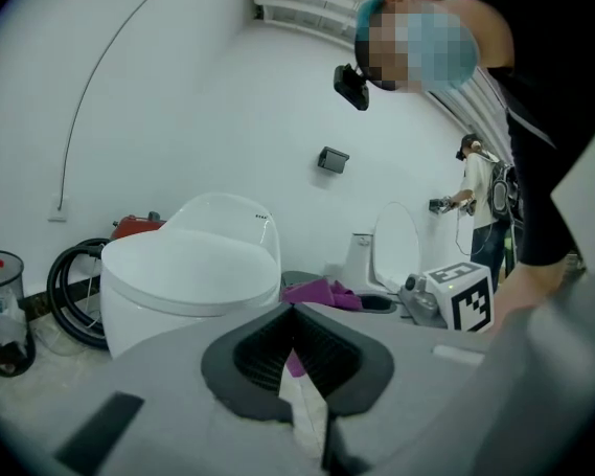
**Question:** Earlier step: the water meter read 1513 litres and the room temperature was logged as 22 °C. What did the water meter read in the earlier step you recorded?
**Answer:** 1513 litres

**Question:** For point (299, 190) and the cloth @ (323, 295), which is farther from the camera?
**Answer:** Point (299, 190)

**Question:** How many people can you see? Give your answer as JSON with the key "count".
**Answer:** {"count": 2}

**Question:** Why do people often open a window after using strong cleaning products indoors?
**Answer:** They open a window to let the fumes out and bring fresh air in.

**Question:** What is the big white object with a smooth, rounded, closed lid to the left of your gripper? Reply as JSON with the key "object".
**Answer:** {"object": "toilet"}

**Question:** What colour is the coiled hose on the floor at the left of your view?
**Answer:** The coiled hose is black.

